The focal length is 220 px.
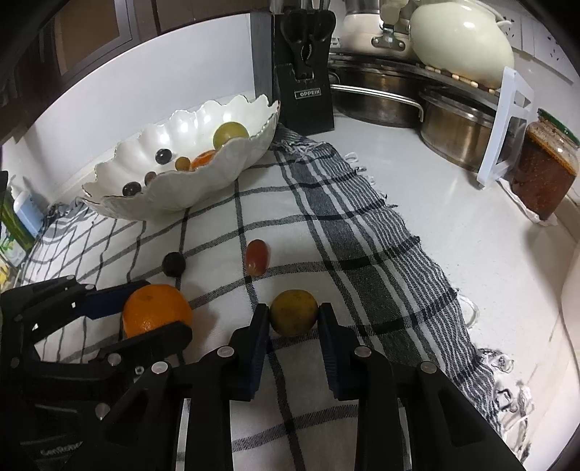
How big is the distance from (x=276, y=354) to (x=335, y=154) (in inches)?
9.21

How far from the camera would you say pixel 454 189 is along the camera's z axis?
0.691 feet

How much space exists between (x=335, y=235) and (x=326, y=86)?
9.85 inches

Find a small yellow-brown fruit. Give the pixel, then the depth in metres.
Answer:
[294,312], 0.112 metres

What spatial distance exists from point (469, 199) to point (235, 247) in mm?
263

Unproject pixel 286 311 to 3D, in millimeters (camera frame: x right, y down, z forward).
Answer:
(-4, 32, 113)

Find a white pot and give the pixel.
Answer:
(460,39)

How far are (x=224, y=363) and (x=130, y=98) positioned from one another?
0.488 metres

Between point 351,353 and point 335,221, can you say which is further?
point 335,221

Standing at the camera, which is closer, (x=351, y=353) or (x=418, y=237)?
(x=351, y=353)

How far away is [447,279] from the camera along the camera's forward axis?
0.131 metres

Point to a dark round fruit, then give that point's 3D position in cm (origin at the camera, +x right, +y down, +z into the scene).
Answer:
[174,264], at (-9.7, 1.2, 16.4)

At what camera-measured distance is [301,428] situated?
0.309 feet

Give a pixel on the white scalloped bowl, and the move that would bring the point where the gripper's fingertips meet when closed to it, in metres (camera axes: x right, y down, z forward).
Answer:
(188,192), offset (-0.093, -0.086, 0.048)

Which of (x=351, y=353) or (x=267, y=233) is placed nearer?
(x=351, y=353)

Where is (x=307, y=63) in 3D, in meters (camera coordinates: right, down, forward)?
(0.020, -0.255, 0.229)

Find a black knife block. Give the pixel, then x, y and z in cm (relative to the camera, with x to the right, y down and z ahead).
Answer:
(307, 112), at (2.0, -20.2, 28.6)

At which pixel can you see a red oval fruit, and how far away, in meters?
(257, 256), 0.160 meters

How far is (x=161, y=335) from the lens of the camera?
3.58 inches

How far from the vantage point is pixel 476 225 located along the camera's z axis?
173 millimetres

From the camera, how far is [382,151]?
26.8cm

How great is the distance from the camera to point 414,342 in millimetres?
117

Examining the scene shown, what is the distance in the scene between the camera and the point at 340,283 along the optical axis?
15.1cm
